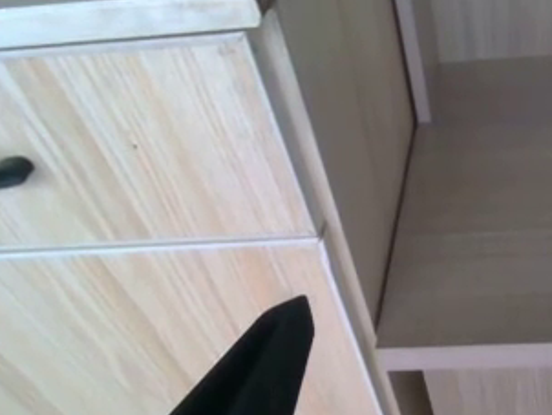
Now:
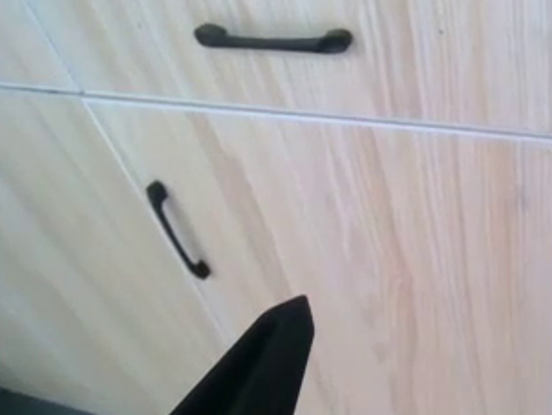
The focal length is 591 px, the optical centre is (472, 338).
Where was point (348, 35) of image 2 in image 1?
[25, 163]
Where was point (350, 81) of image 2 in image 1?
[50, 209]
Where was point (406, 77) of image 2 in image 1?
[115, 198]
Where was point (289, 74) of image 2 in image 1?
out of view
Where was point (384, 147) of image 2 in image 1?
[119, 272]
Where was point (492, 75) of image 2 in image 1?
[212, 183]
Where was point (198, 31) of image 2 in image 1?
out of view
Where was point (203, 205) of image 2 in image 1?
out of view
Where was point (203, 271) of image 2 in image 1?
out of view
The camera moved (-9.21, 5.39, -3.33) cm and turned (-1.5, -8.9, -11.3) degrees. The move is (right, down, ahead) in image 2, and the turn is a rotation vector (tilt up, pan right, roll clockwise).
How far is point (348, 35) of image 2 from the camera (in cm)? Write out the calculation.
Same point in image 1: (25, 163)
Lens distortion: too large to triangulate
Depth ≈ 39.7 cm
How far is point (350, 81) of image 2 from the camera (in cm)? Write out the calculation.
Same point in image 1: (50, 209)
Lens distortion: small
With the camera's turn undone = (50, 209) rotated by (1.5, 8.9, 11.3) degrees = (204, 139)
Shift in x = 204 - 350 = -146 px
Pixels from centre = 204 - 472 = -268 px
Depth = (focal length · move right - pixels from centre · move ahead) / shift = (591 · (-9.21) - (-268) · (-3.33)) / (-146) = (-5443.11 - 892.44) / (-146) = -6335.55 / (-146) = 43.4 cm
